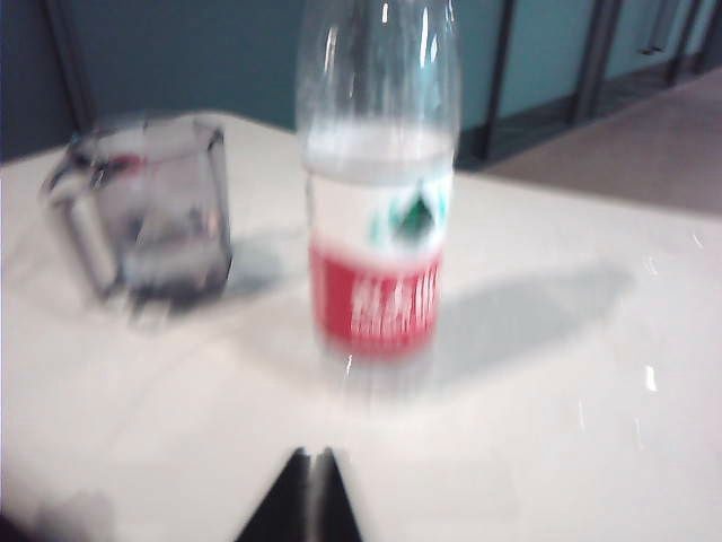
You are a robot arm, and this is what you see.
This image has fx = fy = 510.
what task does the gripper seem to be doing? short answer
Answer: It may be reaching toward the bottle, but one frame doesn't make the task certain.
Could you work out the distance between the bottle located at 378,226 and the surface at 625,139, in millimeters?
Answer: 3117
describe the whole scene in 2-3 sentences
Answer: A clear plastic bottle with a red, white and green label stands on a white tabletop, with a transparent handled mug to its left. Dark gripper tips poke in at the bottom edge, and teal panels with dark frames and a brownish floor are visible behind the table. The image is blurred.
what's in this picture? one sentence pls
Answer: A blurry shot of a clear plastic bottle with a red and white label next to a clear mug with a handle on a white table.
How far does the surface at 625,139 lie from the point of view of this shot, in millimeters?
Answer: 2869
